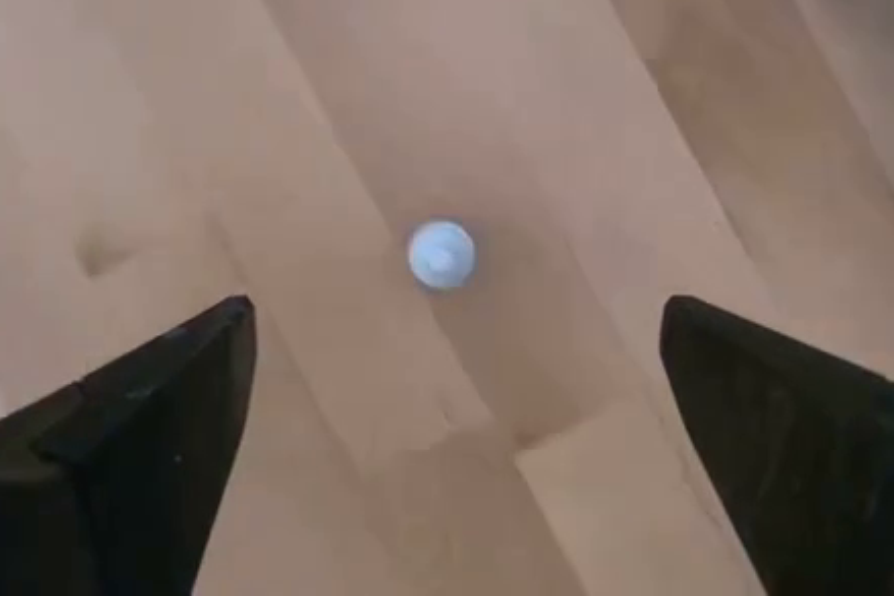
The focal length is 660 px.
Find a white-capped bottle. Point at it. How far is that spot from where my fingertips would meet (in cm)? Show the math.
Where the fingertips would meet: at (460, 342), depth ≈ 10.9 cm
White-capped bottle: at (440, 255), depth ≈ 17.6 cm
Ahead = object depth - fingertip depth = 17.6 - 10.9 = 6.7 cm
Right of the fingertips ≈ 0.1 cm
Down from the fingertips ≈ -1.2 cm
Total distance = √(ahead² + right² + down²) = √(6.7² + 0.1² + (-1.2)²) = 6.8 cm
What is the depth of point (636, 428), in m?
0.210
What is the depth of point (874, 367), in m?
0.205
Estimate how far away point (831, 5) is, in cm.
20.2
